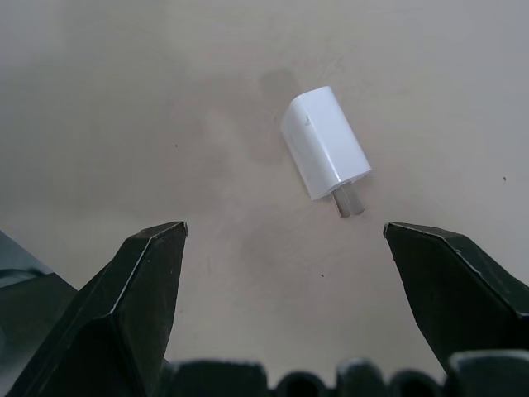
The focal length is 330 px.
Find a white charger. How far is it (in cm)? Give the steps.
Pixel: (327, 153)
Endpoints: (298, 96), (356, 214)
Span in pixels = √((356 - 298)² + (214 - 96)²) = 131 px
Physical span ≈ 6.3 cm
Depth = focal length · physical span / span in pixels = 330 · 6.3 / 131 = 15.9 cm
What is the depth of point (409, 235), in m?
0.088
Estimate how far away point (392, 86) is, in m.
0.204
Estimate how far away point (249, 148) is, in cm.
18.3
